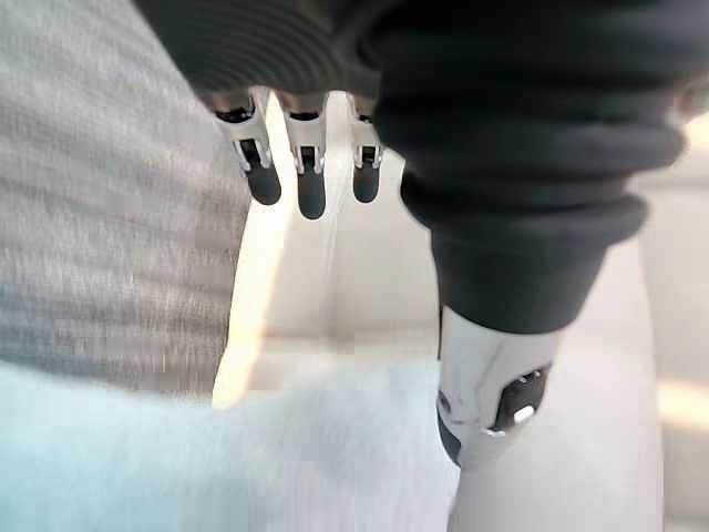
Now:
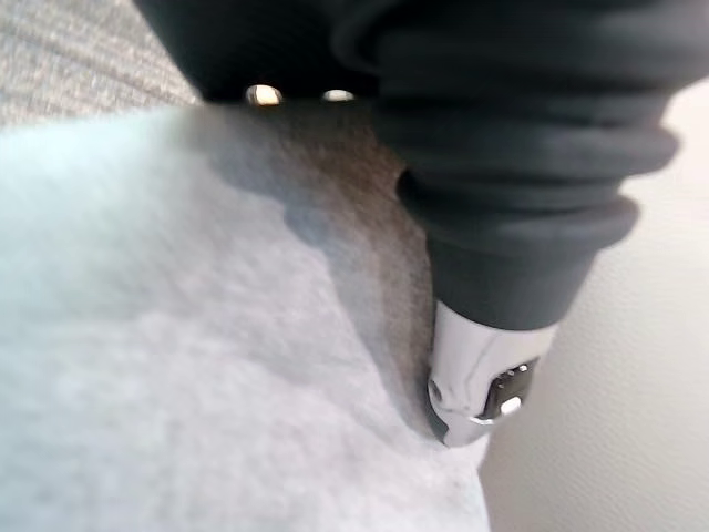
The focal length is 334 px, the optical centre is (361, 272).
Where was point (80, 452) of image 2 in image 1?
out of view
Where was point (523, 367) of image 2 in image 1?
on the gripper
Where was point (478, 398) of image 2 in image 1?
moved
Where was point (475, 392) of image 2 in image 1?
moved
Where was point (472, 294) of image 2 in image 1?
on the gripper
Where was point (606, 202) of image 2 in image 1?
on the gripper
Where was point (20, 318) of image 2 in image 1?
out of view
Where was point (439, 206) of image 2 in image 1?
on the gripper
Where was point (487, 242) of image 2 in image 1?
on the gripper
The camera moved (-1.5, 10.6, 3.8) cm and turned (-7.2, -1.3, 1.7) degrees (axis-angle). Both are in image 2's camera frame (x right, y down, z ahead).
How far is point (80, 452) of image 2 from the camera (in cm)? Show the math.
Match in image 1: out of view, so can't triangulate
Estimated depth: about 7.8 cm
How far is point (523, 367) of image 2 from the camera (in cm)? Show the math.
Match in image 1: it moves with the camera, so can't triangulate
Estimated depth: about 8.3 cm
